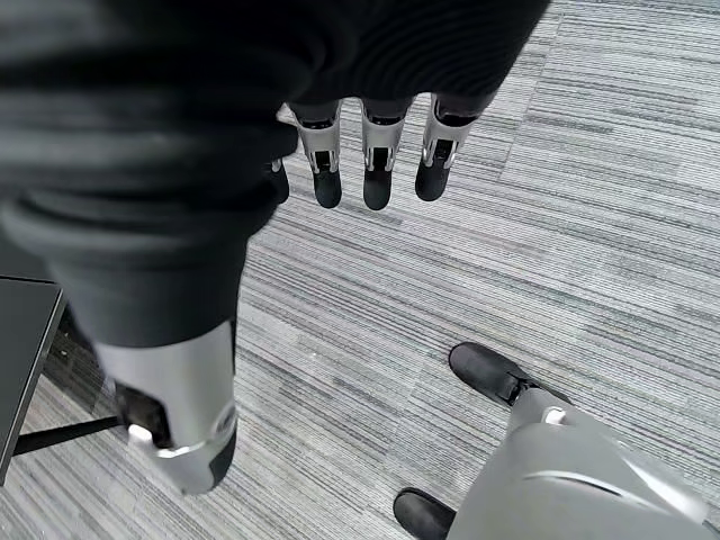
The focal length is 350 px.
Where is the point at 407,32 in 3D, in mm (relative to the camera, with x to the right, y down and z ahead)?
(13, -53, 73)

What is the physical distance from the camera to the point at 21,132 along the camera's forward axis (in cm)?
4.8

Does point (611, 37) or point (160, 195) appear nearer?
point (160, 195)

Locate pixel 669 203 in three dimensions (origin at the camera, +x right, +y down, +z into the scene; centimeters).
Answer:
(47.8, -12.3, 51.6)

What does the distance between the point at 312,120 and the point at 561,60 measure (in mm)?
662

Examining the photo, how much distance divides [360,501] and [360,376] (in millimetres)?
213

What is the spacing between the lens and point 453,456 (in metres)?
0.58

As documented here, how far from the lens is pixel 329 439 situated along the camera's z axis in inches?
25.65

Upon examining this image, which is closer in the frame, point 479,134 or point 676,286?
point 676,286

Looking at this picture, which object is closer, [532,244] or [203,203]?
[203,203]

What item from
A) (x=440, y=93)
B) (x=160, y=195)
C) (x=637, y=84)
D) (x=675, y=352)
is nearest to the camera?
(x=160, y=195)

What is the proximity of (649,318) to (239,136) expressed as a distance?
64.7cm

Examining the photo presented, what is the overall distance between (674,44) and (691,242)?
31.0 centimetres

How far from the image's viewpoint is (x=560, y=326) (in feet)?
1.79

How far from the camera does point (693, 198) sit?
50.7 centimetres

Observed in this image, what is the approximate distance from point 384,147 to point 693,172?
61.3 cm

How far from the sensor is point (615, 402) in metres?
0.51

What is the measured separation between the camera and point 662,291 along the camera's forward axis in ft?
1.67

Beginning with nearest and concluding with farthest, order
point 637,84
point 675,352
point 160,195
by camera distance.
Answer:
point 160,195, point 675,352, point 637,84

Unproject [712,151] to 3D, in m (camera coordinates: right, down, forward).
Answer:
(0.534, -0.197, 0.503)

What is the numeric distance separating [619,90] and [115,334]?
0.75 m

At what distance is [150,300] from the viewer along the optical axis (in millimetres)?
63

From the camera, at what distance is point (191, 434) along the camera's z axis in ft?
0.26
